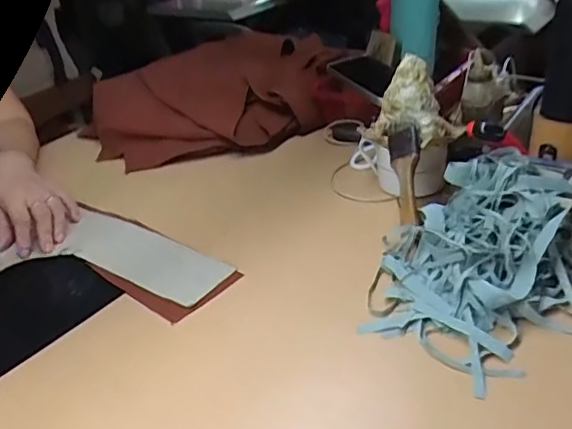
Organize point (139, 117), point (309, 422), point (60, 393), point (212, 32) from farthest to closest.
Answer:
point (212, 32) → point (139, 117) → point (60, 393) → point (309, 422)

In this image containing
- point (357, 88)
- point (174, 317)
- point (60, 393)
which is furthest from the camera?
point (357, 88)

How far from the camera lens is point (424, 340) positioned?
0.454 metres

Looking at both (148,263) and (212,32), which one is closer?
(148,263)

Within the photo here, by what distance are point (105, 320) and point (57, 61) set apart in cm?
178.2

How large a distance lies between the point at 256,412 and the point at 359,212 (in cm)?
30.9

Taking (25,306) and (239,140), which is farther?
(239,140)

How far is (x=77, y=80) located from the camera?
82.64 inches

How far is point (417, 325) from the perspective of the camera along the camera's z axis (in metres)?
0.469

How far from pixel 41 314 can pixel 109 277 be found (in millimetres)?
74

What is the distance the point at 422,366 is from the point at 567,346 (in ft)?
0.394

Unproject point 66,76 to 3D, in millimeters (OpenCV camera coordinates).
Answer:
(-854, -537, 2079)

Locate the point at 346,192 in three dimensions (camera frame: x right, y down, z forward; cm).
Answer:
(7.7, -2.8, 68.2)

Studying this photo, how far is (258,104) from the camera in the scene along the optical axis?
2.703 feet

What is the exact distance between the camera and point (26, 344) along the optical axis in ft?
1.653

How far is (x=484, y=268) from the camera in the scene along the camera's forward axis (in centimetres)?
49.0

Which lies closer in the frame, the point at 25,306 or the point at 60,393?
the point at 60,393

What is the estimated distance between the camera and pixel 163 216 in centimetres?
74.3

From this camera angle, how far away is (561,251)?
1.672 ft

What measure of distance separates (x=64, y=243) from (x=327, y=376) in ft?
1.180

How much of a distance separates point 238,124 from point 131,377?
0.461 meters

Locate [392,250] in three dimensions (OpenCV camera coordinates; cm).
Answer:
(11.2, 3.8, 56.5)

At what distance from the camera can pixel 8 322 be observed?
52.7cm
